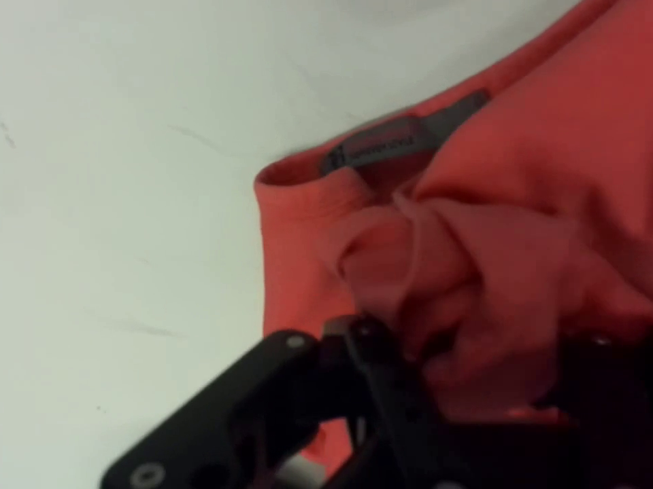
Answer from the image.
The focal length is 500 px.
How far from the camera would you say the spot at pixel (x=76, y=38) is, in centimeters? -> about 23 cm
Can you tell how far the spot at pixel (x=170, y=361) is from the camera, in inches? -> about 10 in
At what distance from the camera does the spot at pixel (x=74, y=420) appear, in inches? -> about 12 in
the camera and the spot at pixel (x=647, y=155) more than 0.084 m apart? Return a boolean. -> true
